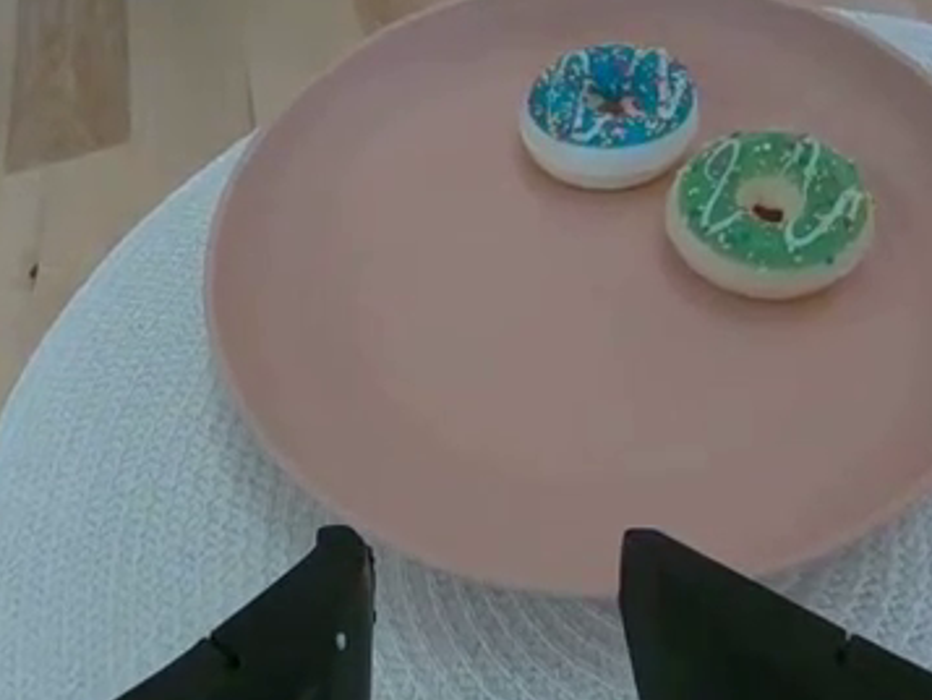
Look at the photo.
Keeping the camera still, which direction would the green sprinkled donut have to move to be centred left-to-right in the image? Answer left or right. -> left
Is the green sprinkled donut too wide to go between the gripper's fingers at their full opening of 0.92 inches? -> yes
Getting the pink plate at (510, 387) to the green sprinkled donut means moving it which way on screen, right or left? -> right
